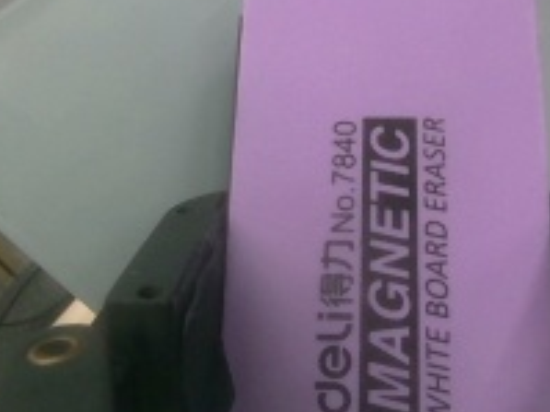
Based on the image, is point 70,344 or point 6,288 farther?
point 6,288

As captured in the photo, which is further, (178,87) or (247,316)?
(178,87)

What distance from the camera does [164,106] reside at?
0.121 metres

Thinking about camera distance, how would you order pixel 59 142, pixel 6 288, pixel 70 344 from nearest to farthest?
pixel 70 344, pixel 59 142, pixel 6 288

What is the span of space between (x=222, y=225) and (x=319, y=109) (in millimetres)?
22

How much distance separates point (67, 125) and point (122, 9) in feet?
0.084

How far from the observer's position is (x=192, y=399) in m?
0.073

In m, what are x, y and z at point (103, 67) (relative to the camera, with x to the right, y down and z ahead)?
(-0.032, -0.026, 0.114)

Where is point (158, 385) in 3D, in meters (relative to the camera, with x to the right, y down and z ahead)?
(-0.013, 0.021, 0.071)

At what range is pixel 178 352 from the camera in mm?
70

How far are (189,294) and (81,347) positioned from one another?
0.013 m

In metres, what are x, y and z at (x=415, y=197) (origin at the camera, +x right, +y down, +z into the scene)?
(0.020, -0.001, 0.085)

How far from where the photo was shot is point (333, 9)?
9.2cm

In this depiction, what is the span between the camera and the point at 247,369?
0.275ft

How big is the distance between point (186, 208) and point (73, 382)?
3.5cm

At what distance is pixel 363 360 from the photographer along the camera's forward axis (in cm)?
8.2

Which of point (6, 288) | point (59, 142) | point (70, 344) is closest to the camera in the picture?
point (70, 344)

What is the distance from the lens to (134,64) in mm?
118

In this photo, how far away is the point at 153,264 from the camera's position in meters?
0.078

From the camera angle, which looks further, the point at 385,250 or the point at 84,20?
the point at 84,20

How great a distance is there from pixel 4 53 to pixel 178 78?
0.032 m

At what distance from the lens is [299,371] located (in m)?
0.083
